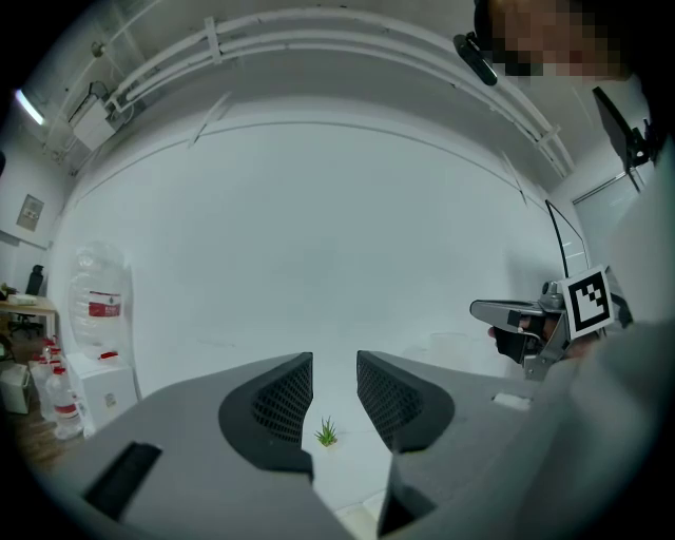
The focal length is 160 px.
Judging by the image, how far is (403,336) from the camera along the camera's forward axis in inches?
20.09

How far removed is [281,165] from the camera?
0.617 m

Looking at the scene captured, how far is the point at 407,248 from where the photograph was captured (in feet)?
1.916

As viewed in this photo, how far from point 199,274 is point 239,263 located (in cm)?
17.7

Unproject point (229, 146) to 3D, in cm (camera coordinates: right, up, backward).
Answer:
(-58.6, 66.9, -62.6)

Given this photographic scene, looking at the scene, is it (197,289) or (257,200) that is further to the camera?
(257,200)

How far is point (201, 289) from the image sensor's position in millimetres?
476

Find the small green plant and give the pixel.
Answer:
(327, 430)

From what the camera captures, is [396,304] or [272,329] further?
[396,304]

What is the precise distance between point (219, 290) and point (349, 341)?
482 millimetres

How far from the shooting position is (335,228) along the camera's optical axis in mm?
572

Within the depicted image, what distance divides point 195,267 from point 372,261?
67.3 centimetres

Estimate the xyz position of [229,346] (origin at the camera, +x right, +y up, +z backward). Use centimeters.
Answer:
(-36.9, -26.0, -44.7)

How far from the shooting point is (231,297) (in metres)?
0.483

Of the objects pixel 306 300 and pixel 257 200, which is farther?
pixel 257 200

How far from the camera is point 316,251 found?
547 mm

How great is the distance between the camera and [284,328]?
0.481m

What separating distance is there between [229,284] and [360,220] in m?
0.530
